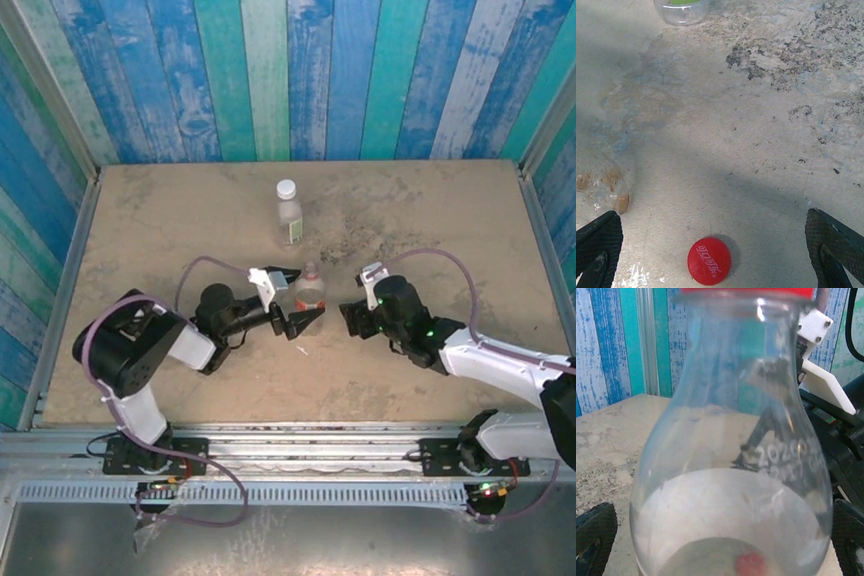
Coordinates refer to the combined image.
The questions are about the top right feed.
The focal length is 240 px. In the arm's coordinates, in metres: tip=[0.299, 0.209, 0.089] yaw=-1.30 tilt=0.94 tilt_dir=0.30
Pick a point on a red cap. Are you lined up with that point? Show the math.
Red cap: pixel (709, 260)
Where the gripper would land if lowered straight down: (719, 237)
Gap right in the image ≈ -0.007 m
Gap up in the image ≈ -0.016 m
Image right, in the arm's axes = (cos(yaw), sin(yaw)) = (cos(-1.30), sin(-1.30)) = (0.267, -0.964)
Image up, in the arm's axes = (-sin(yaw), cos(yaw)) = (0.964, 0.267)
Move = gap right * image right + gap up * image up = -0.007 * (0.267, -0.964) + (-0.016) * (0.964, 0.267) = (-0.017, 0.002) m
Goal = tip + move = (0.299, 0.209) + (-0.017, 0.002) = (0.282, 0.211) m
Length of the move = sqrt((-0.017)^2 + 0.002^2) = 0.017 m
Lined up (within 0.02 m)? 0.017 < 0.02, so yes
